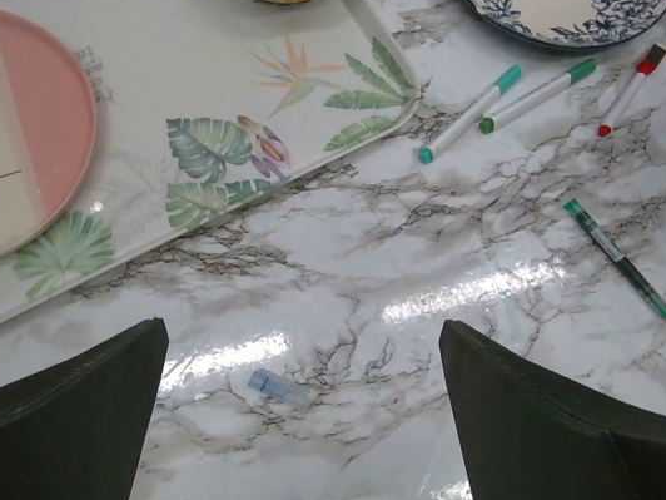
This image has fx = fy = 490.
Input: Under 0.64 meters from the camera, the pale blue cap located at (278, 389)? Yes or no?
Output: Yes
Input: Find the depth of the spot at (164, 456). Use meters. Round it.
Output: 0.32 meters
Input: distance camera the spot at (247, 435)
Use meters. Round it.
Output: 0.33 meters
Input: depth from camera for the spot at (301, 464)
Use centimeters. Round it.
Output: 32 centimeters
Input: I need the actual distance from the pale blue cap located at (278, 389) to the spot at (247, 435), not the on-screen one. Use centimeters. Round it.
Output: 4 centimeters
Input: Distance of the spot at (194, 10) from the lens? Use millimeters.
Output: 415 millimeters
